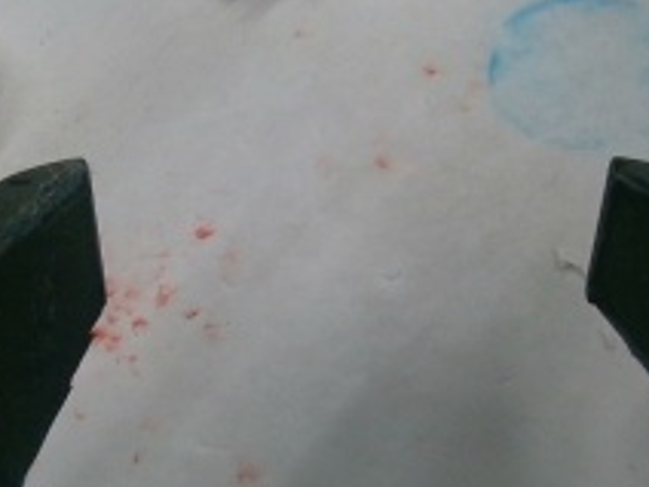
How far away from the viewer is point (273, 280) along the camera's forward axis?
149 millimetres

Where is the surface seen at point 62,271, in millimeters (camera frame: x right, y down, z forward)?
(-35, 4, 87)

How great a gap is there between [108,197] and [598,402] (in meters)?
0.13

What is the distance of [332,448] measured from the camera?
5.02 inches

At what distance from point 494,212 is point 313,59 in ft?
0.23

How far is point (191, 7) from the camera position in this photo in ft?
0.67

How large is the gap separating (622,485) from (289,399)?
6.2cm

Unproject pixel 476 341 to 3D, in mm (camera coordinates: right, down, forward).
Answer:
(30, 19, 131)

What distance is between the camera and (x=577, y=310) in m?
0.13

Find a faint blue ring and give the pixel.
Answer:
(595, 65)

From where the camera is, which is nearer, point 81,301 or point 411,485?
point 81,301

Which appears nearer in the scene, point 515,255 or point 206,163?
point 515,255

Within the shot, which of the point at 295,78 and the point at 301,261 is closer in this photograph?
the point at 301,261

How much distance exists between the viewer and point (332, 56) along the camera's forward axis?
178 millimetres

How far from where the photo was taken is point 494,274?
0.448ft

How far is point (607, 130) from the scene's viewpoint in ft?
0.48

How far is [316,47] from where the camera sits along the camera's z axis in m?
0.18

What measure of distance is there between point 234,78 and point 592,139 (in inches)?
3.74
